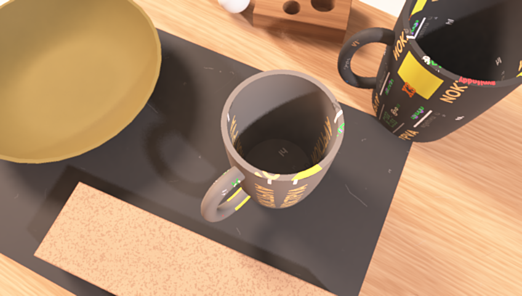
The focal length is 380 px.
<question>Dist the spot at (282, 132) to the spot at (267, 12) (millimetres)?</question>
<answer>117 mm</answer>
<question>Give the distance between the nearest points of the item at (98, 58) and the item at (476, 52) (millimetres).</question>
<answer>140 mm</answer>
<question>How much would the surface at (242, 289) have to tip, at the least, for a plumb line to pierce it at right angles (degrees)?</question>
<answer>0 degrees</answer>
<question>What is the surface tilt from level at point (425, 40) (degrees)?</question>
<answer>85 degrees</answer>
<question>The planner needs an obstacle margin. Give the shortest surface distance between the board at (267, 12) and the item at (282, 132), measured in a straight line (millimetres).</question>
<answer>103 mm</answer>
